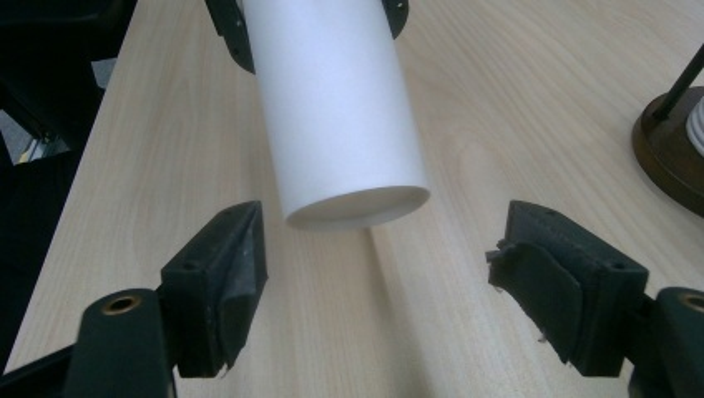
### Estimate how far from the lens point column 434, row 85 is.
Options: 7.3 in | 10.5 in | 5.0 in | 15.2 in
10.5 in

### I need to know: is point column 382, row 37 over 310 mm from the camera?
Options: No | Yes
No

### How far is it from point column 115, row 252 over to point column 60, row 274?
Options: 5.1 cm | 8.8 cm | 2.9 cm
2.9 cm

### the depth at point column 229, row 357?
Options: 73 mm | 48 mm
73 mm

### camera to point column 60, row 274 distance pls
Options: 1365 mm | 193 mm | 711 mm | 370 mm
193 mm

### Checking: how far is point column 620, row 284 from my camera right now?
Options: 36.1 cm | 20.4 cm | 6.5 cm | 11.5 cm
6.5 cm

